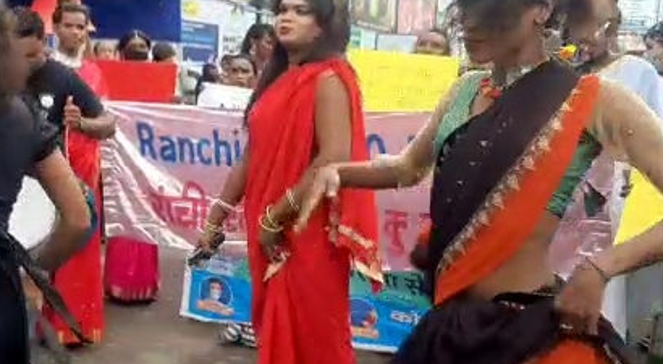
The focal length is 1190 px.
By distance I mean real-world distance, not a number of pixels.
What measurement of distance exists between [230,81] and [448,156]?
21.8ft

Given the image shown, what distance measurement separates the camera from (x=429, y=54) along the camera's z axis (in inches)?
292

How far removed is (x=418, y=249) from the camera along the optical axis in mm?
2598

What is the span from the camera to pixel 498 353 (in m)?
2.20

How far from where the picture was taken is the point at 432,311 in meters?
2.36

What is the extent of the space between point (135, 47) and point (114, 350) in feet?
13.7

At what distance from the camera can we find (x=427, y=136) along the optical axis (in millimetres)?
2596

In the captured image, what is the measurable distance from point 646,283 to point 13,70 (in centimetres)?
414

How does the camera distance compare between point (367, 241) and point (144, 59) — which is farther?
point (144, 59)

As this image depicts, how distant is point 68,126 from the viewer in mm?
5204

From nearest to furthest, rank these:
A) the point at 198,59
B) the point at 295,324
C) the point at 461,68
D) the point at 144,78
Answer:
the point at 295,324
the point at 461,68
the point at 144,78
the point at 198,59

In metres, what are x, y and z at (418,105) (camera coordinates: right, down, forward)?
(0.47, -0.41, 6.51)

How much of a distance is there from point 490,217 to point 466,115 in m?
0.25

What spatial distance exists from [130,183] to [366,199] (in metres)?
2.45

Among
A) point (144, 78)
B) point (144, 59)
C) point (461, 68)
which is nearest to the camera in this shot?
point (461, 68)

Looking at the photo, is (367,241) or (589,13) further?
(367,241)

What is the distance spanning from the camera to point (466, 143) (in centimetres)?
232

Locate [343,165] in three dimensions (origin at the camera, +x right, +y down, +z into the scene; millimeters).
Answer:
(28, -38, 2760)

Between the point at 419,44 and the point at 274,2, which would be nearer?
the point at 274,2

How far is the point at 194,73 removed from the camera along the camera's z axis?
16.1 m

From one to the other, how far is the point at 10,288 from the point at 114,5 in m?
7.54

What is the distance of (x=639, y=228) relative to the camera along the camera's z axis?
399cm

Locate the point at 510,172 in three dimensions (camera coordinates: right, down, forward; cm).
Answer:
(33, -2, 225)
